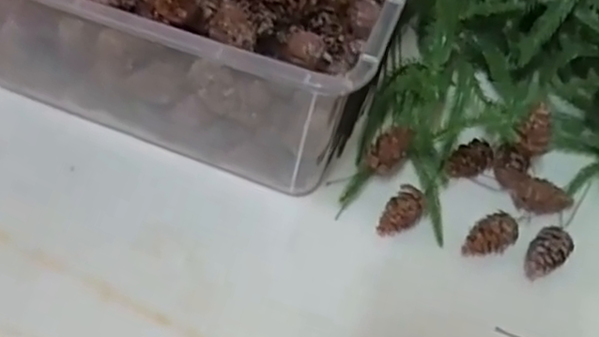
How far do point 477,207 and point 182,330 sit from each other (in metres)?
0.204

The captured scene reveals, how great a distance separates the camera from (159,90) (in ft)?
1.270

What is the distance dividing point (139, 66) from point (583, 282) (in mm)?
298

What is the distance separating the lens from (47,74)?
42.7 centimetres

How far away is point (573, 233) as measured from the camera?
0.428 metres

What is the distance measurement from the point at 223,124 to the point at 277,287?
105mm

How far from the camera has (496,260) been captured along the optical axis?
0.419 meters

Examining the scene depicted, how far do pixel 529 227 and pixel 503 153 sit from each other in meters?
0.053

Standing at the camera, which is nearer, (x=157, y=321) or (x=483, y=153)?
(x=157, y=321)

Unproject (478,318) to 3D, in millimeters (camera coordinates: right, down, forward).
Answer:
(107, 89, 403)

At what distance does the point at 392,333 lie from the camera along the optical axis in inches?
15.56

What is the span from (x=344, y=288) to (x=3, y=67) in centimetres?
26.7

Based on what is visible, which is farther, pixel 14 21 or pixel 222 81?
pixel 14 21

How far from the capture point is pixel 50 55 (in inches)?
16.35

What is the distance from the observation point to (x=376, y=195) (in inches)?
17.25

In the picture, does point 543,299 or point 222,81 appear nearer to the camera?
point 222,81

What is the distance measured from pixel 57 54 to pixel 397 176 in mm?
233

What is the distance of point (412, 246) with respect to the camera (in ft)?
1.389

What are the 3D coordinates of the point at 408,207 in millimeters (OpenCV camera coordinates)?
(68, 24, 416)

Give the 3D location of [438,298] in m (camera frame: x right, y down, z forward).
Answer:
(0.084, 0.078, 0.408)

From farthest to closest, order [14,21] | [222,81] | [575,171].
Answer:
[575,171] > [14,21] > [222,81]

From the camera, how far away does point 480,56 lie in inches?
19.14

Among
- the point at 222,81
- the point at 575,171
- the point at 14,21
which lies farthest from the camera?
the point at 575,171
